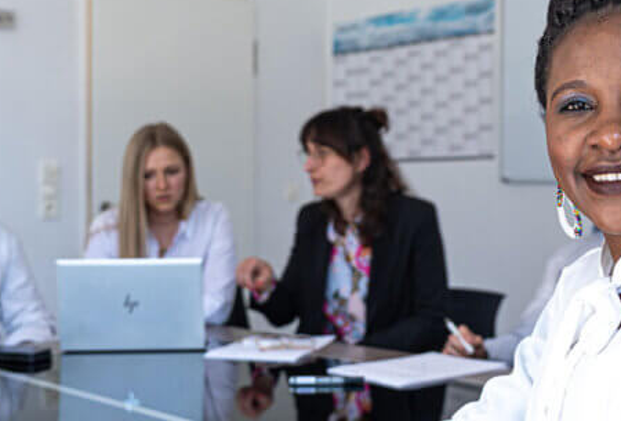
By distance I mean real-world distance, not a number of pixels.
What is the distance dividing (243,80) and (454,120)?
3.48 ft

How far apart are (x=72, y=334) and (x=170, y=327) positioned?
9.6 inches

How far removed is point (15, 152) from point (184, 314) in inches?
73.2

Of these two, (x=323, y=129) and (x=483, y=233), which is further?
(x=483, y=233)

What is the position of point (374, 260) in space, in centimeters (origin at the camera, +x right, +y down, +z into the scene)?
(21, 16, 314)

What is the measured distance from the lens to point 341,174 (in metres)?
3.13

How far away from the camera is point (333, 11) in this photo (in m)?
5.07

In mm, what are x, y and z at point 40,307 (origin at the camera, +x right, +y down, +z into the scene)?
(-899, 322, 3206)

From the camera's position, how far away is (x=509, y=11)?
4.23m

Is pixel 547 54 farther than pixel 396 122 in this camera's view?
No

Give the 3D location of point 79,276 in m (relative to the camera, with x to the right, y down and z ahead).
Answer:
(-0.58, 0.17, 2.42)

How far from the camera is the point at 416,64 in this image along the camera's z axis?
465 centimetres

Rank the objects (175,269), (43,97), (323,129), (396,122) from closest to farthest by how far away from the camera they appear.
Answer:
(175,269)
(323,129)
(43,97)
(396,122)

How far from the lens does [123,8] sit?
4.29 m

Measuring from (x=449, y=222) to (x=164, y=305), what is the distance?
2.35m

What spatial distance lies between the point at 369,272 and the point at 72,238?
160cm

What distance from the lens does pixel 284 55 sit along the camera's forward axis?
4932 millimetres

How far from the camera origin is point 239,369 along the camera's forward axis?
2.20 m

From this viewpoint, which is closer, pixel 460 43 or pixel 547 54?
pixel 547 54

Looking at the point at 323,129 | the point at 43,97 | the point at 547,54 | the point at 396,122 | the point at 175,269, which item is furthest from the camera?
the point at 396,122

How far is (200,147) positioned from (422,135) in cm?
107

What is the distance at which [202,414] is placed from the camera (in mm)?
1757

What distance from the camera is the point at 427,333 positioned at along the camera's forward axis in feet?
9.35
